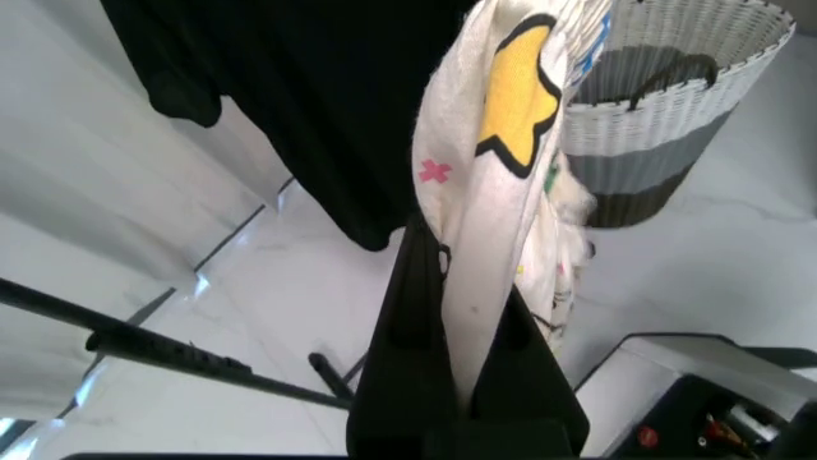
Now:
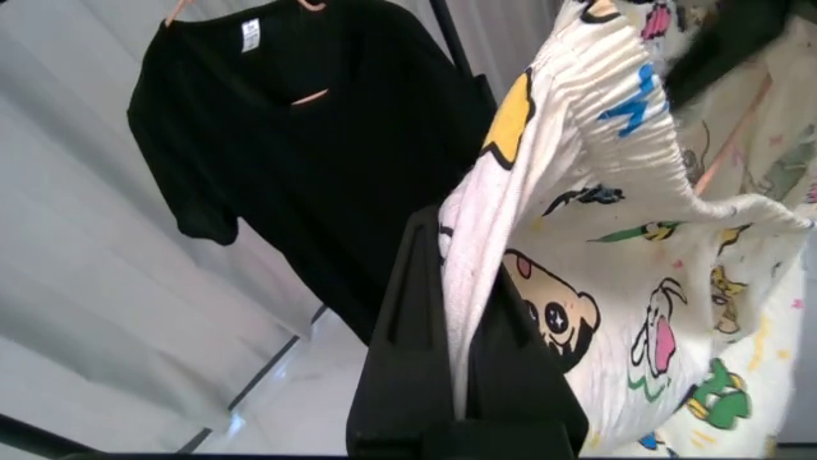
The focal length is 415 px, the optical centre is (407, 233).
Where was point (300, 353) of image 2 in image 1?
[265, 222]
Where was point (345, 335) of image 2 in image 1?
[311, 210]
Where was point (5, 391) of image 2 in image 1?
out of view
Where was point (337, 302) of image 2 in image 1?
[323, 187]
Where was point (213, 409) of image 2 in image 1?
[179, 271]
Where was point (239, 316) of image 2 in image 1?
[202, 184]
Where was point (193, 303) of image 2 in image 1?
[153, 168]
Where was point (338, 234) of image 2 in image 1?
[335, 123]
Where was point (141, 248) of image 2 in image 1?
[90, 104]
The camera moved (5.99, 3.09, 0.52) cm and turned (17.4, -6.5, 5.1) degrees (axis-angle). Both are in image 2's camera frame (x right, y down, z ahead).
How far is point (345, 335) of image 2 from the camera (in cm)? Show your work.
Match in image 1: (311, 210)
Lens distortion: small
Without the rotation = (311, 210) rotated by (-17.4, 6.5, -5.1) degrees = (362, 344)
Disparity in x = 362 - 345 = 17 px
Pixels from centre = 362 - 407 = -45 px
Depth = (focal length · move right - pixels from centre · move ahead) / disparity = (415 · 5.99 - (-45) · 0.52) / 17 = (2485.85 - (-23.4)) / 17 = 2509.25 / 17 = 147.6 cm
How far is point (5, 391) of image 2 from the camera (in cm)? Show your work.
Match in image 1: out of view, so can't triangulate
Depth ≈ 104.0 cm
